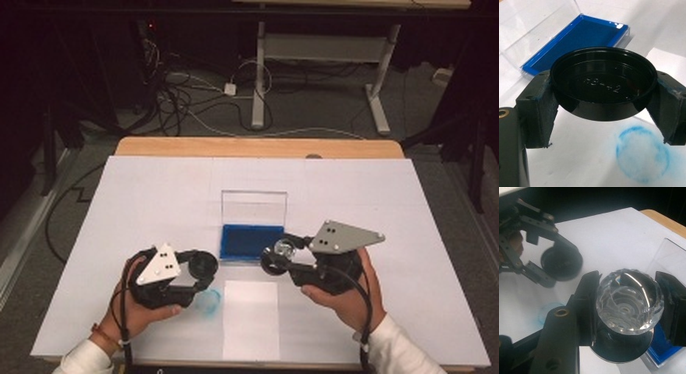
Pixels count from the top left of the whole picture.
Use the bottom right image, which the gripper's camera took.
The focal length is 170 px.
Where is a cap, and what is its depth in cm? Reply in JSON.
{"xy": [562, 263], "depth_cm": 22.1}
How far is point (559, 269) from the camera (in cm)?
21.5
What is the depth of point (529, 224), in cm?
22.5
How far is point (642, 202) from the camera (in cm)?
144.1
